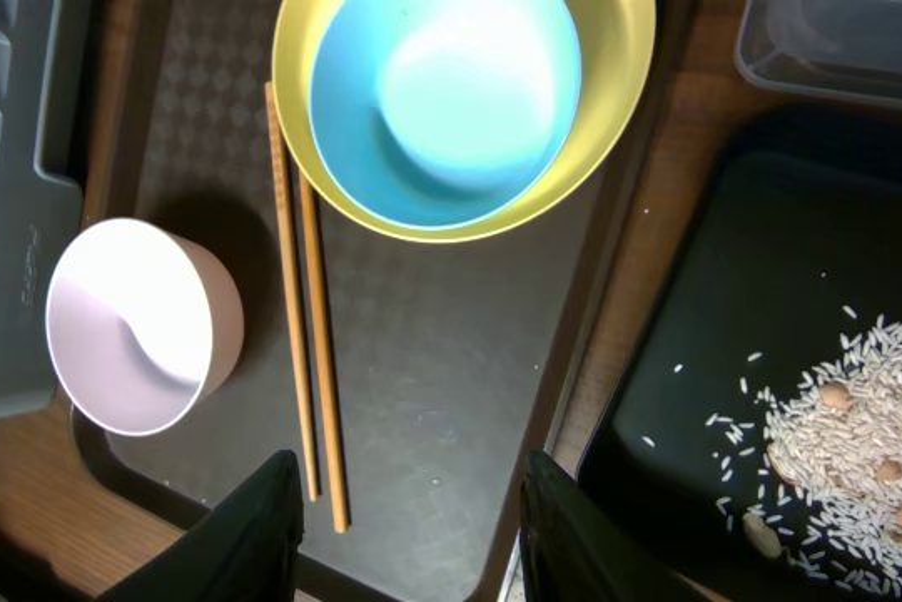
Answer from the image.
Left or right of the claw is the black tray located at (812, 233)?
right
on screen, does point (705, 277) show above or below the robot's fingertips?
above
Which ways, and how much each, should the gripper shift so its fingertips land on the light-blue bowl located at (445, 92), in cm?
right by 1.9 cm, then up by 5.2 cm, then forward by 21.8 cm
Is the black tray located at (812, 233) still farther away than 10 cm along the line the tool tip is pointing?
yep
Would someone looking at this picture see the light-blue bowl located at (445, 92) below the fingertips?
nope
